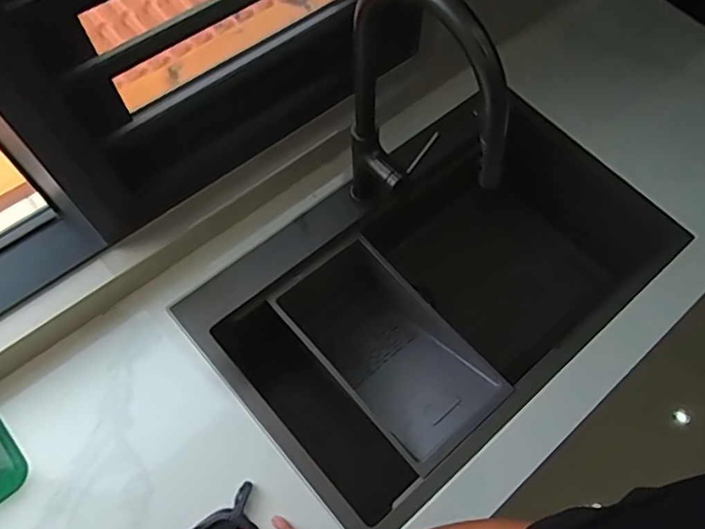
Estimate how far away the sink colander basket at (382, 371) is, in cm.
91.9
